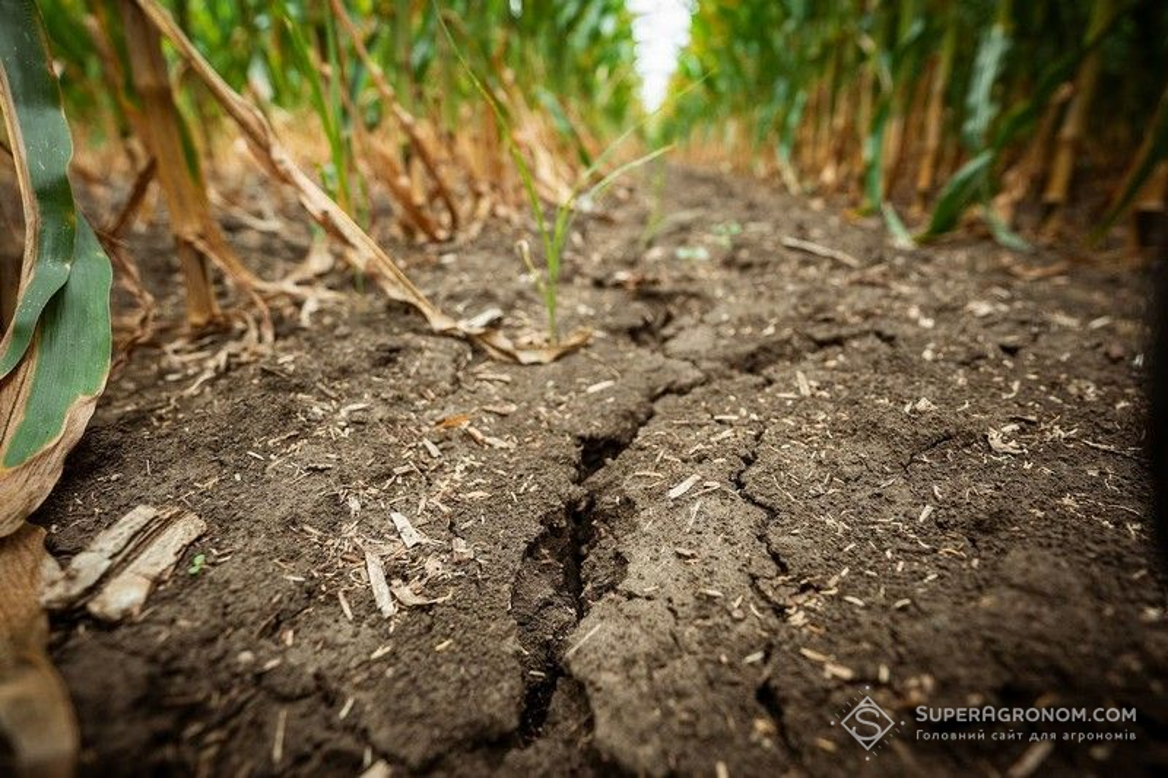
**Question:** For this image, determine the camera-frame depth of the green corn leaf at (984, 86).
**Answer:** Roughly 124.4 centimetres.

